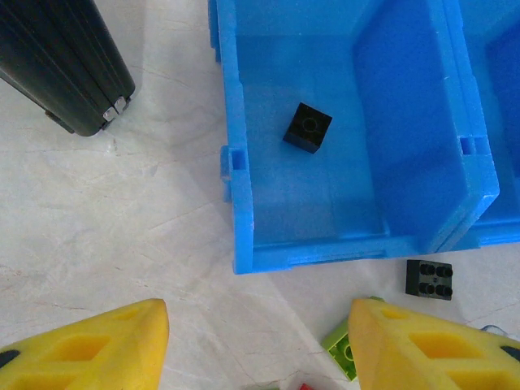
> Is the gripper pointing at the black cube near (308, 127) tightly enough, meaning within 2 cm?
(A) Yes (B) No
B
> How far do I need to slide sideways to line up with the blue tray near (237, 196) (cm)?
left 1.0 cm
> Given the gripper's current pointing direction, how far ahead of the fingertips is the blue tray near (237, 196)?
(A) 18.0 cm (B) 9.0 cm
B
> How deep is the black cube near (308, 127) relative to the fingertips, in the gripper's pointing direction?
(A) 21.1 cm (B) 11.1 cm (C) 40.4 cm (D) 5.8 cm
A
